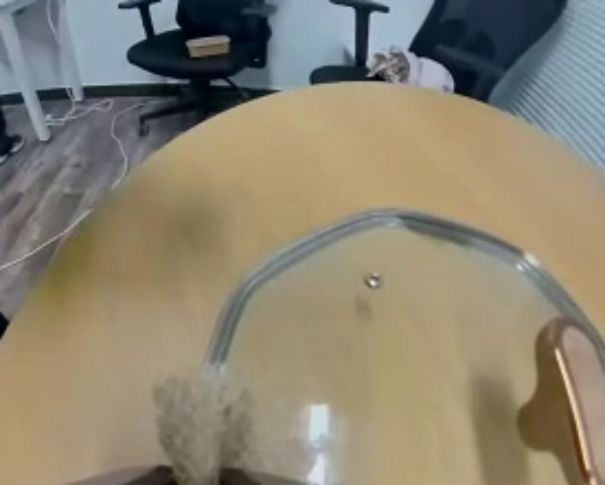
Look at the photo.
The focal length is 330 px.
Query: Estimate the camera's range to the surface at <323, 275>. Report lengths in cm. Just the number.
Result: 20.6
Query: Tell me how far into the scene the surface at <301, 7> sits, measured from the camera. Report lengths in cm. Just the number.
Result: 161.5
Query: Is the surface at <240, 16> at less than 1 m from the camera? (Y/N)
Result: N
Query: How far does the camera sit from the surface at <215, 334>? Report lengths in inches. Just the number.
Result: 6.4
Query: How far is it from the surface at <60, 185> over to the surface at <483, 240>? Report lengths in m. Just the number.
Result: 1.529
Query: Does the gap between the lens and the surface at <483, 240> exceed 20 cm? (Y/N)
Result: Y
